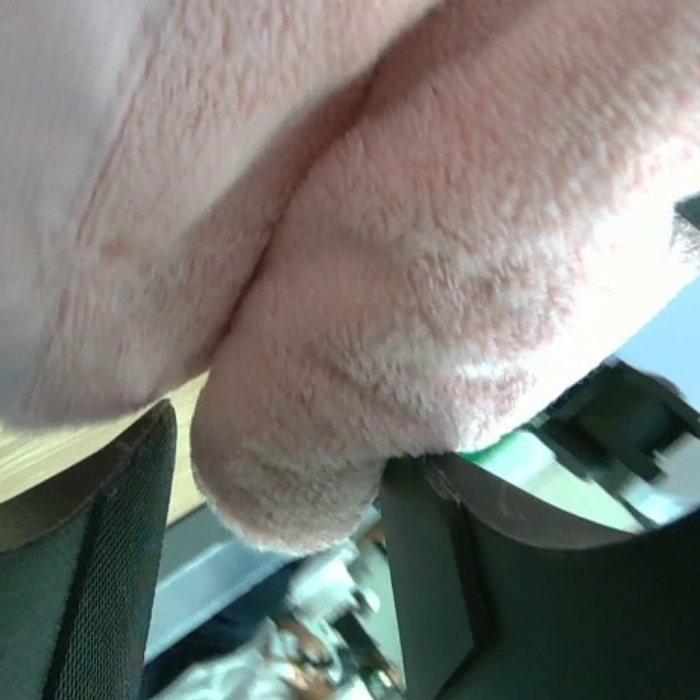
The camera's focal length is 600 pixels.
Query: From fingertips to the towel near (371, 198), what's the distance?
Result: 78 millimeters.
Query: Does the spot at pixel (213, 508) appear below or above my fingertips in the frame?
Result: Below.
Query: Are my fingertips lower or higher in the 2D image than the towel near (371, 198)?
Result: Lower.
